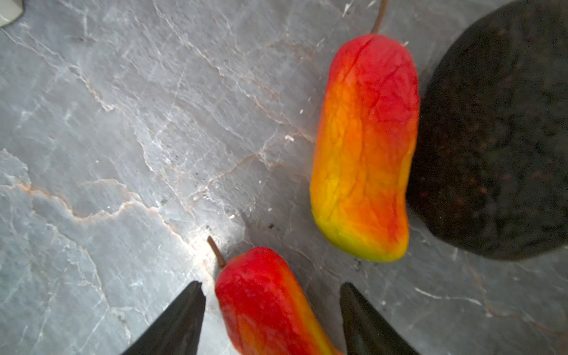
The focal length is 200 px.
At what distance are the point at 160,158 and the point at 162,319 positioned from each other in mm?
75

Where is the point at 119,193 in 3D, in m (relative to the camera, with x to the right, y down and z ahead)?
(-0.090, 0.009, 0.115)

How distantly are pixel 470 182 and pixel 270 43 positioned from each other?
10.3cm

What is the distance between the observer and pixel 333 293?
10.5 centimetres

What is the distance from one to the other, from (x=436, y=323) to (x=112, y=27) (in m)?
0.230

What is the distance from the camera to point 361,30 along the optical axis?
4.00 inches

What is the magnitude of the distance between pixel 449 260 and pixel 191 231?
136mm

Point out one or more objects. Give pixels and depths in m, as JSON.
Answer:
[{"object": "free mango-like fruit", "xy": [366, 147], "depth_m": 0.072}, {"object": "straddled mango-like fruit", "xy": [267, 304], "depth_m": 0.079}, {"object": "blackish oval fruit", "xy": [498, 132], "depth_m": 0.060}]

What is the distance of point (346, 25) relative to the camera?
0.102 meters

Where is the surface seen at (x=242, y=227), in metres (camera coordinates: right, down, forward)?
(-0.018, 0.026, 0.109)

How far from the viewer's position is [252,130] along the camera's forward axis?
0.107 m

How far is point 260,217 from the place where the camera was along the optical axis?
0.108 metres

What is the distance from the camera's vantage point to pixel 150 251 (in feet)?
0.373

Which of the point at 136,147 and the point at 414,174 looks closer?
the point at 414,174

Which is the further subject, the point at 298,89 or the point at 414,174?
the point at 298,89

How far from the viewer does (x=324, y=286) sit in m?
0.105

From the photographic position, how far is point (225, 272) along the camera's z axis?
0.286 ft
